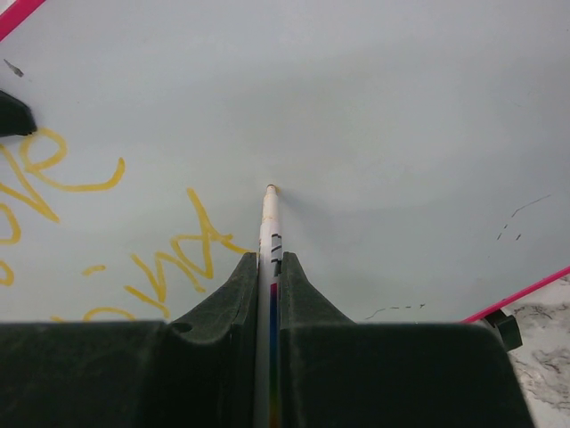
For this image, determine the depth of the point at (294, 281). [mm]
Roughly 109 millimeters.
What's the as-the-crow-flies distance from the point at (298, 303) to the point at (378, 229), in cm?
Around 12.5 centimeters, point to point.
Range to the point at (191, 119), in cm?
Roughly 16.5 centimeters from the viewpoint.
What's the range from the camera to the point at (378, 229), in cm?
20.4 centimeters.
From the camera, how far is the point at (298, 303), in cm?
The camera is 9.1 centimeters from the point at (298, 303).
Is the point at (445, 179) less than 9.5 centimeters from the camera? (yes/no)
no
